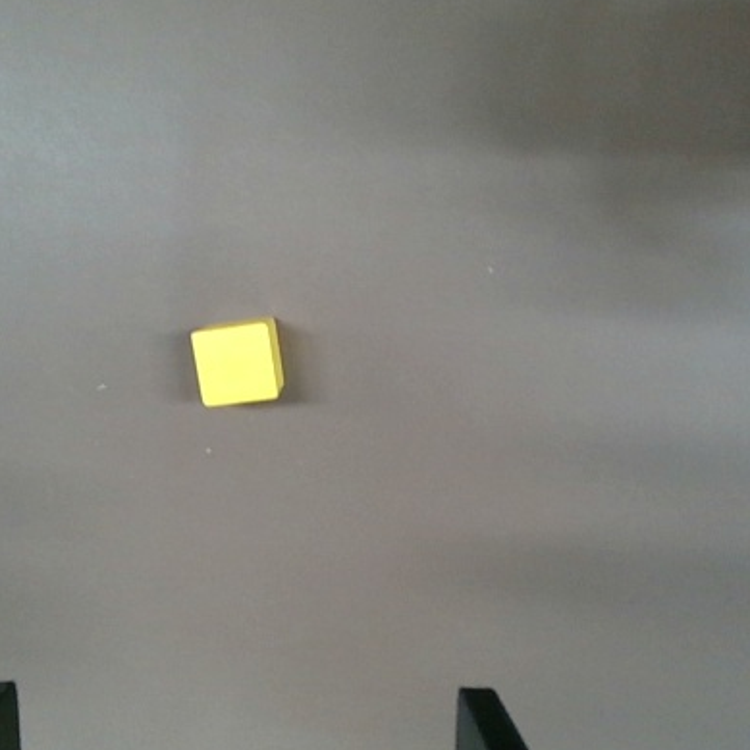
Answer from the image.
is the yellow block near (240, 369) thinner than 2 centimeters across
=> no
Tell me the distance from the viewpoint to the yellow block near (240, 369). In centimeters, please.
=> 48.2
